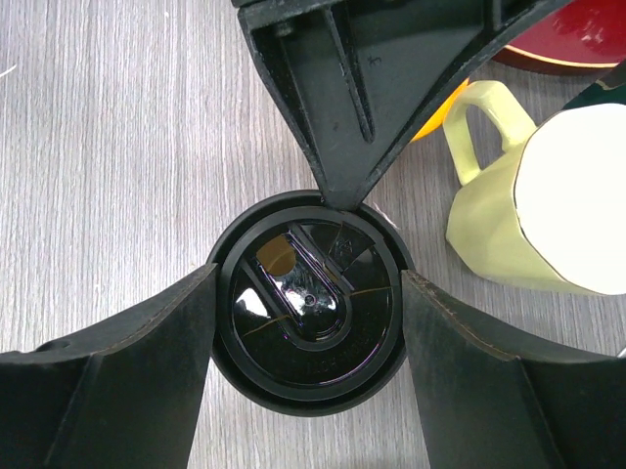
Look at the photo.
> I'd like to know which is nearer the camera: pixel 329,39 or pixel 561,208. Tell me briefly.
Pixel 329,39, it seems.
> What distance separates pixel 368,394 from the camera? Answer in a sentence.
The depth is 5.4 inches.
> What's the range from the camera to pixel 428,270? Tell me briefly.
Around 10.5 inches.
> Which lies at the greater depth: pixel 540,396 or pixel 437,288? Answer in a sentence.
My answer is pixel 437,288.
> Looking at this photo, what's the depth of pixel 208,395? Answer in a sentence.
Its depth is about 9.9 inches.
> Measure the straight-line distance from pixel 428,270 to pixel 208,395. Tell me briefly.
~6.7 inches
